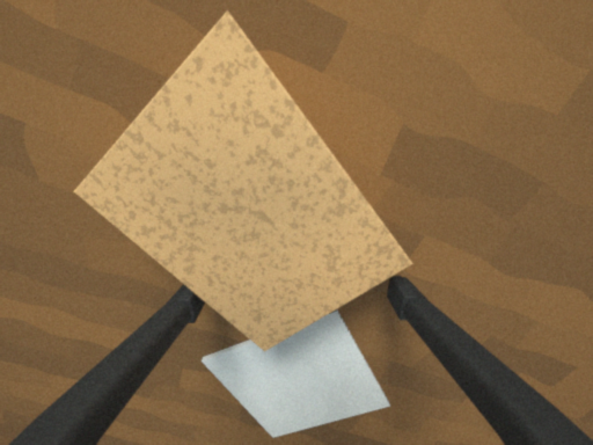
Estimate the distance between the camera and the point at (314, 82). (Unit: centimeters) 9.7
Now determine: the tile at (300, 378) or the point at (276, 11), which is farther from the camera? tile at (300, 378)
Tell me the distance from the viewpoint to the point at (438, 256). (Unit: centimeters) 12.7
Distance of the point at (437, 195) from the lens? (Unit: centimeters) 11.4
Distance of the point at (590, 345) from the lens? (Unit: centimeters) 14.9
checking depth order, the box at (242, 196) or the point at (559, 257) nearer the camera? box at (242, 196)
